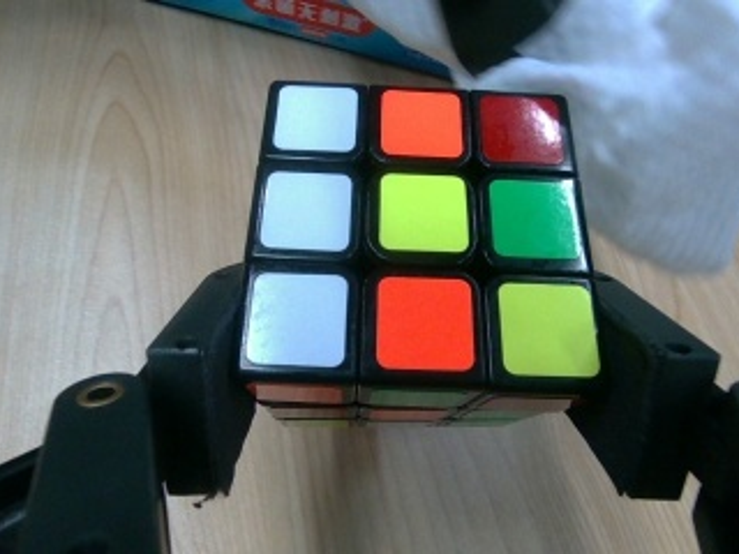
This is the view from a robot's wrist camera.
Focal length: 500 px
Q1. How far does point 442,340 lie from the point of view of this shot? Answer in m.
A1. Approx. 0.068m.

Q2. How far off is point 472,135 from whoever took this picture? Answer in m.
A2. Approx. 0.082m.

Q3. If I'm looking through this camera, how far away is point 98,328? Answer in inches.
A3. Approx. 6.5in.

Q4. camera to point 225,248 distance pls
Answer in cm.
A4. Approx. 18.7cm.

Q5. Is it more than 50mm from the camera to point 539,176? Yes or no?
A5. Yes.

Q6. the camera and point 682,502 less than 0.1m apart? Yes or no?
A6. No.

